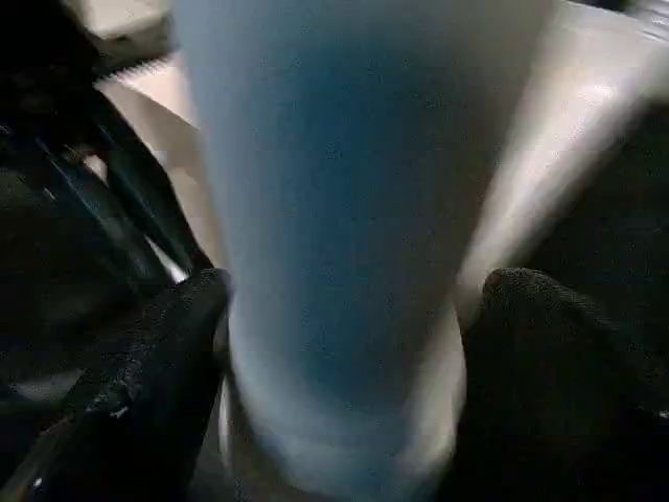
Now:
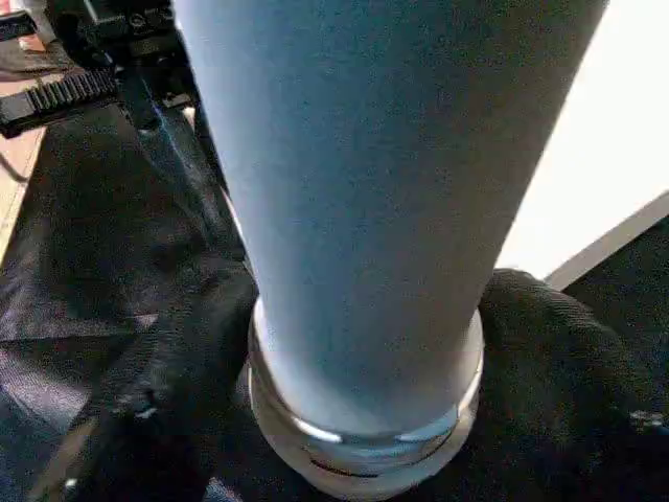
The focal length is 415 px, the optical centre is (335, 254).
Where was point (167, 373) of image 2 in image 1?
on the gripper
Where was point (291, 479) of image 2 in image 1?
out of view
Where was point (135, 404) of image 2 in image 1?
on the gripper
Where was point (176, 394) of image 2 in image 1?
on the gripper
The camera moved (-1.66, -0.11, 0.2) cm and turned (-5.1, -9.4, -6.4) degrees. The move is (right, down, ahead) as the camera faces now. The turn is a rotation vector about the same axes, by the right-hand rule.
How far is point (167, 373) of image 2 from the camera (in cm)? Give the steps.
In image 1: it moves with the camera, so can't triangulate
Depth: about 6.6 cm
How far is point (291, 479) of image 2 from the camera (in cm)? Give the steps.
In image 1: out of view, so can't triangulate
Depth: about 12.7 cm
